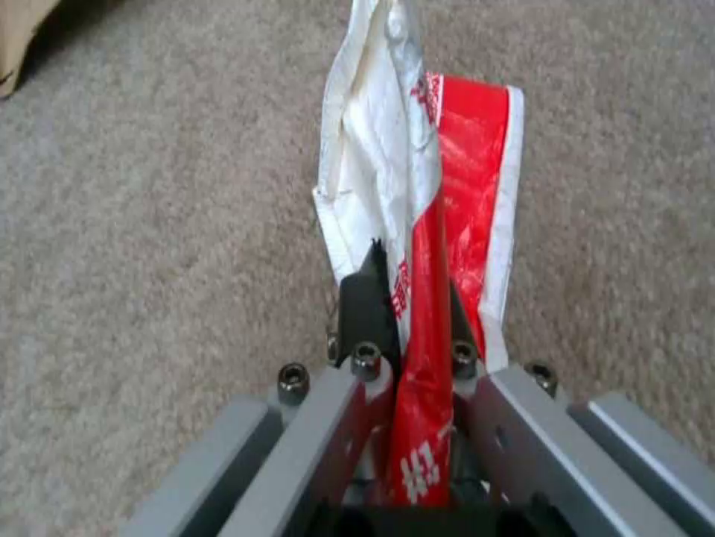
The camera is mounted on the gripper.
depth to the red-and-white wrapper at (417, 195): 0.10 meters
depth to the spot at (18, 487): 0.13 meters
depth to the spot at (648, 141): 0.15 meters
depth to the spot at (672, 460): 0.06 meters
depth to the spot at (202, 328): 0.14 meters
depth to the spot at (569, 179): 0.15 meters
